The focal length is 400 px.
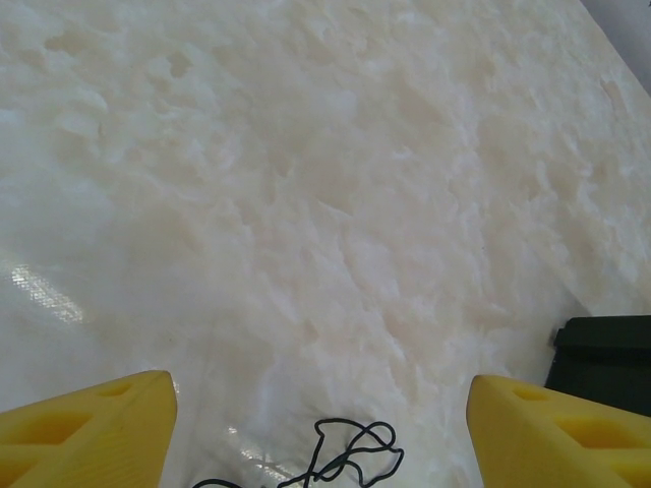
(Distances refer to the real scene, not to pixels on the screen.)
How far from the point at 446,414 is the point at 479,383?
0.156 metres

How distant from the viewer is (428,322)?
0.766ft

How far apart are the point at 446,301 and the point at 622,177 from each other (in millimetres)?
252

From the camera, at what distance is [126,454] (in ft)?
0.239

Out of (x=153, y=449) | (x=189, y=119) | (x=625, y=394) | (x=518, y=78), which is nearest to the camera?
(x=153, y=449)

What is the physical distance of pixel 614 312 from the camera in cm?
31.6

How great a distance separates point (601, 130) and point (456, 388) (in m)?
0.288

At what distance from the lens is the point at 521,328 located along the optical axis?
0.874 feet

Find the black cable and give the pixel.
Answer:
[346, 454]

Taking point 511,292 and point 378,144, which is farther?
point 511,292

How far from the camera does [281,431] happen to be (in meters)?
0.184

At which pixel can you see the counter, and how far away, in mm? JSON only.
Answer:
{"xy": [305, 203], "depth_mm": 213}

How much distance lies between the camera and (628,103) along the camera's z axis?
392 mm

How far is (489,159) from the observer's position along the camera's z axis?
0.285 meters

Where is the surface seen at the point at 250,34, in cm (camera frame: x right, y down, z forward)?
(-3.7, -11.7, 21.8)

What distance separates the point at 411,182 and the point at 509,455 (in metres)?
0.191

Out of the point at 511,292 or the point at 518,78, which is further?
the point at 518,78

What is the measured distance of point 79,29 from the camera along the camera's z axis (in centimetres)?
17.9

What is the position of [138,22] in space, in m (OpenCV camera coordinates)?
(-0.087, -0.109, 0.192)
